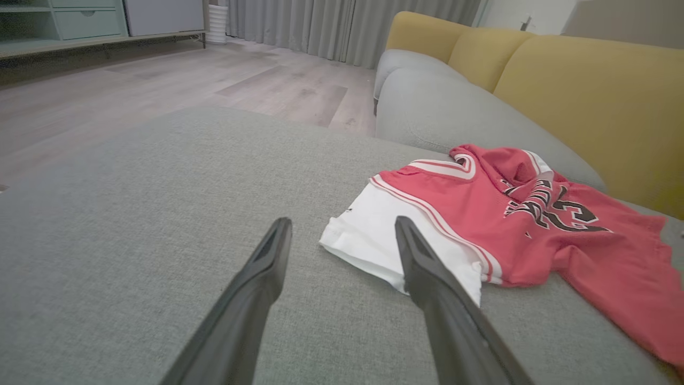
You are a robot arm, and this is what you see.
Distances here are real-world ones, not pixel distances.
Input: Judging from the image, how far is pixel (459, 30) from pixel (62, 331)?
Output: approximately 9.9 ft
Input: Estimate the distance between the camera and pixel (459, 30).
Output: approximately 7.6 ft
Input: Tell me by how much pixel (208, 49) is farther from the camera than pixel (519, 36).
Output: approximately 3.6 ft
Input: What's the range from the camera to the white sleeve located at (390, 251)?
Output: approximately 0.7 ft
Input: How far away from the viewer does pixel (440, 49) sit?
Output: approximately 7.9 ft
